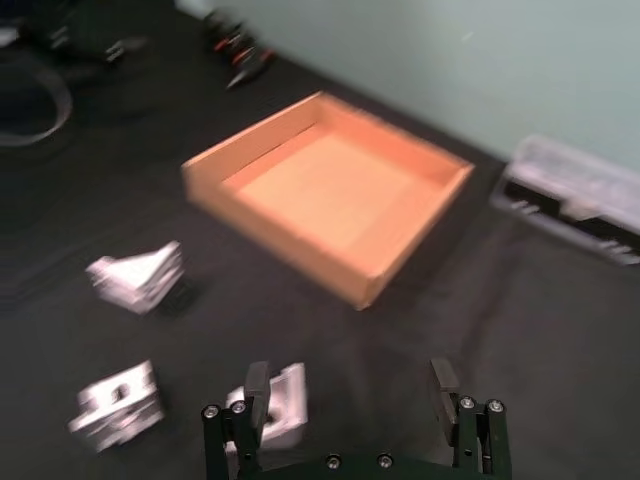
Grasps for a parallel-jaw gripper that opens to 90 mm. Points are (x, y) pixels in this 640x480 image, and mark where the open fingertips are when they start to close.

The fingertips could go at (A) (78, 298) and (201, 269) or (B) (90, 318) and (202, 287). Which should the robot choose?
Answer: A

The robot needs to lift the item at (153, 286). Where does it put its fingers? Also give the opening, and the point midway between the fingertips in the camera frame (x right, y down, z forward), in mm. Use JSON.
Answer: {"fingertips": [[92, 309], [195, 268]], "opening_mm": 77, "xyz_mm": [-129, 35, 293]}

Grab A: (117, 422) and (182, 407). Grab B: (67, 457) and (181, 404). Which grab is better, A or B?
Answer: B

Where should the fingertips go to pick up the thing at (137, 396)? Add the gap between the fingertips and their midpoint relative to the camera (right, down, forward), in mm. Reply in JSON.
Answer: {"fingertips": [[67, 463], [178, 392]], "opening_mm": 64, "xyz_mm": [-111, 107, 226]}

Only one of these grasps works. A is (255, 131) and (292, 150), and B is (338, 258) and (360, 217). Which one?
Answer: A

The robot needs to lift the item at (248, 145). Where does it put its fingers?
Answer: [[398, 234], [422, 258]]

